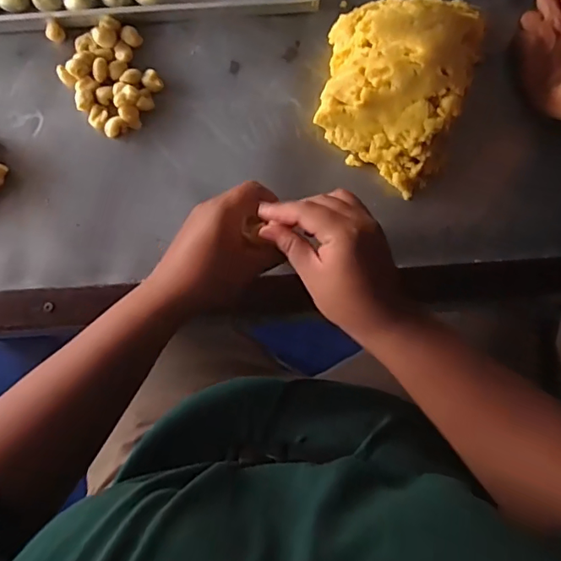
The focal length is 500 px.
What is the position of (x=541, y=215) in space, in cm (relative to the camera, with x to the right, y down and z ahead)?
(28.6, -7.4, 55.2)

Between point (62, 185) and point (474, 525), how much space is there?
467 mm

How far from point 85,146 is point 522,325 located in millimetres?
605

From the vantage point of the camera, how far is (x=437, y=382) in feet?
1.299

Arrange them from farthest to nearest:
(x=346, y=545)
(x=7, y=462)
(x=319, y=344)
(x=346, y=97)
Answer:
(x=319, y=344) > (x=346, y=97) > (x=7, y=462) > (x=346, y=545)

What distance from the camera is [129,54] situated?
0.541 meters

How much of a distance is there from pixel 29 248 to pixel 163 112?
0.202 m

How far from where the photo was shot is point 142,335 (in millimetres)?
419

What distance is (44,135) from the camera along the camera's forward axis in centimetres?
53.5

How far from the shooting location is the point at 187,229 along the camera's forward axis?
43.2 cm

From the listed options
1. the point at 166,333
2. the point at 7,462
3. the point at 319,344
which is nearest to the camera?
the point at 7,462

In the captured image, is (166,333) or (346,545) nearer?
(346,545)

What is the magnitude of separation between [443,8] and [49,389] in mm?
509

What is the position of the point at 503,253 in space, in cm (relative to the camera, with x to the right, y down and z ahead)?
(23.6, -3.2, 53.8)

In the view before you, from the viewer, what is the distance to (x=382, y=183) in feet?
1.785

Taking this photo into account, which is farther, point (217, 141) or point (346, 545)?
point (217, 141)

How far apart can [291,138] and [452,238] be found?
203 millimetres

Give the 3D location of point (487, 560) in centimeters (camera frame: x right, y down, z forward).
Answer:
(9.8, 12.9, 27.2)

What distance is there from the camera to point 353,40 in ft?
1.664

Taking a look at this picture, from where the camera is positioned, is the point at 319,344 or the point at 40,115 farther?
the point at 319,344

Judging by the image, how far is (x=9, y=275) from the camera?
20.18 inches

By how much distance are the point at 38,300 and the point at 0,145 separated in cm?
18.1

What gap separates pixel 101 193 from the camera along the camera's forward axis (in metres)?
0.529
